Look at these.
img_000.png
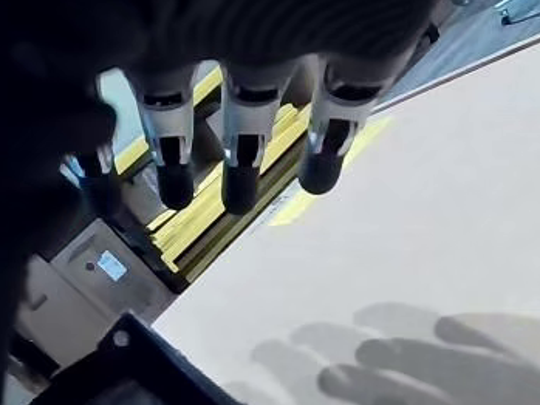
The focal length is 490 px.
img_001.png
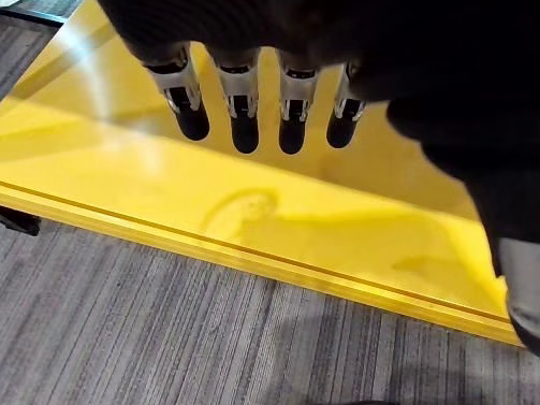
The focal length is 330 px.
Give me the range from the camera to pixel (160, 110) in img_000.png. 145 millimetres
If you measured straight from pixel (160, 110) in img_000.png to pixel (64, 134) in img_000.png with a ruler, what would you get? 87 millimetres
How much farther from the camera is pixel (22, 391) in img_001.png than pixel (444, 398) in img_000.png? 392 millimetres
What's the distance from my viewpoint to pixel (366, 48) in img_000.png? 100 millimetres
